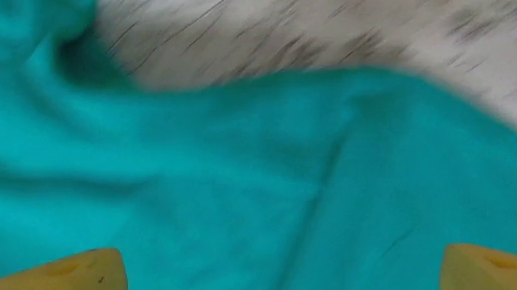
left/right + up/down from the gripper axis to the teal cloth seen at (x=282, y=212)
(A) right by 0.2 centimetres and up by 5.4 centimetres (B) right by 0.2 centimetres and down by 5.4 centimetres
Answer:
B
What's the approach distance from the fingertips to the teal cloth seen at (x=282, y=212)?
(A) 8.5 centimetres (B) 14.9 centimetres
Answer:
A
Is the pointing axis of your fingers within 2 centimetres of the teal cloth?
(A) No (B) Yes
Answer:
A
